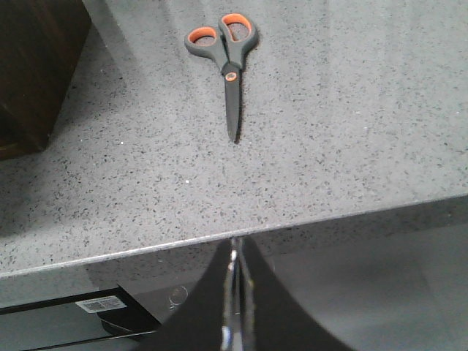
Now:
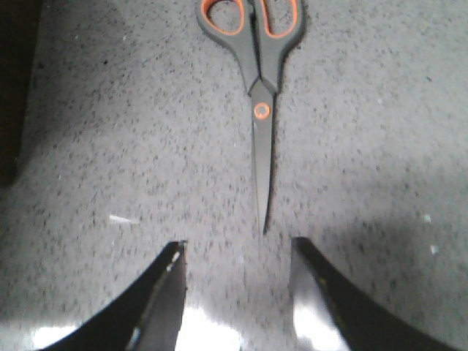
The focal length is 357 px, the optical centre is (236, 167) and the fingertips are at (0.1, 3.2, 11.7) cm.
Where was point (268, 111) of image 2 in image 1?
[235, 76]
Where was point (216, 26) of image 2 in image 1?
[198, 44]
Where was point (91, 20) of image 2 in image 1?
[112, 60]
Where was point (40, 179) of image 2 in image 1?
[65, 144]
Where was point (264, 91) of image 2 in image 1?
[232, 67]
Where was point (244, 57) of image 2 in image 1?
[217, 53]
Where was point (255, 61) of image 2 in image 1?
[225, 55]
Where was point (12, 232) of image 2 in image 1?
[38, 178]
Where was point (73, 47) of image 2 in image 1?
[98, 74]
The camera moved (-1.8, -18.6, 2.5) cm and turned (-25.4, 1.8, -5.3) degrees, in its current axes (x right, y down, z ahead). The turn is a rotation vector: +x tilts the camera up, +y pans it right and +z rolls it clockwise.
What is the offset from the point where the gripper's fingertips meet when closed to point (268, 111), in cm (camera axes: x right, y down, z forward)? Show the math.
Match in image 1: (235, 76)
Lens distortion: small
Without the rotation = (235, 76) rotated by (25.4, -1.8, 5.3) degrees = (241, -129)
Disparity in y = -129 − 111 = -240 px
Pixels from centre = -129 − 167 = -296 px
Depth = (focal length × move down − pixels from centre × move ahead) / disparity = (357 × (-18.6) − (-296) × 2.5) / (-240) = (-6640.2 − (-740)) / (-240) = -5900.2 / (-240) = 24.6 cm
Right of the camera = (x − centre x) × depth / focal length = (268 − 236) × 24.6 / 357 = 2.2 cm
Down from the camera = (y − centre y) × depth / focal length = (111 − 167) × 24.6 / 357 = -3.9 cm
From the fingertips = (right, down, depth) − fingertips = (2.2, -3.9, 24.6) − (0.1, 3.2, 11.7) = (2.1, -7.1, 12.9) cm
If I closed now, would that point be between the fingertips? no
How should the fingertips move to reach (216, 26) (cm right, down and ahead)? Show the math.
Match in image 1: (198, 44)
Lens distortion: small
Without the rotation = (198, 44) rotated by (25.4, -1.8, 5.3) degrees = (197, -189)
Disparity in y = -189 − 26 = -215 px
Pixels from centre = -189 − 167 = -356 px
Depth = (focal length × move down − pixels from centre × move ahead) / disparity = (357 × (-18.6) − (-356) × 2.5) / (-215) = (-6640.2 − (-890)) / (-215) = -5750.2 / (-215) = 26.7 cm
Right of the camera = (x − centre x) × depth / focal length = (216 − 236) × 26.7 / 357 = -1.5 cm
Down from the camera = (y − centre y) × depth / focal length = (26 − 167) × 26.7 / 357 = -10.5 cm
From the fingertips = (right, down, depth) − fingertips = (-1.5, -10.5, 26.7) − (0.1, 3.2, 11.7) = (-1.6, -13.7, 15.0) cm
If I closed now, would that point be between the fingertips? no
